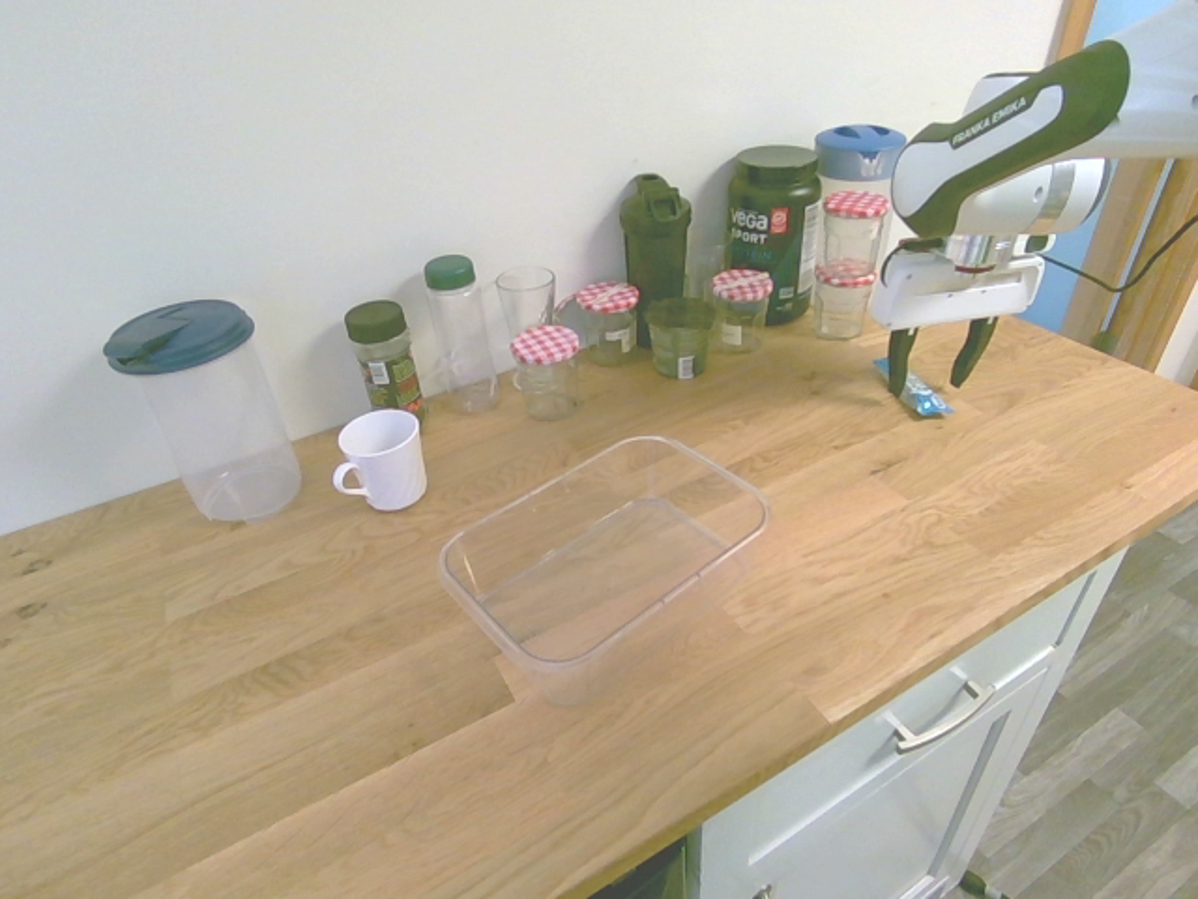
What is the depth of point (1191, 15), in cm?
43.8
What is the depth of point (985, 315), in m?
0.835
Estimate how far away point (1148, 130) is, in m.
0.469
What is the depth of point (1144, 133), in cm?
47.3
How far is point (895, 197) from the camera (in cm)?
67.9
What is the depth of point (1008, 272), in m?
0.811
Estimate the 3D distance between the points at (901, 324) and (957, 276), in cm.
7.5
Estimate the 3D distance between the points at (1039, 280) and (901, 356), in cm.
16.8
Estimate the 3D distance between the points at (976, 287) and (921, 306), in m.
0.066
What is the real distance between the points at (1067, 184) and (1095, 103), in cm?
17.1
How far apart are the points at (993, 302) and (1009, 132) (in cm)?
32.0
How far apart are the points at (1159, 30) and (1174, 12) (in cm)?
1.2
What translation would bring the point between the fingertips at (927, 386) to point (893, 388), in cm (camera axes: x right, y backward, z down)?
-4.7, 1.3, 0.3
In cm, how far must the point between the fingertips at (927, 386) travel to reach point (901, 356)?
8.0
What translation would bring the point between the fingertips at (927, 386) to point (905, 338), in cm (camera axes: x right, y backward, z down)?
-5.5, 6.6, -5.0
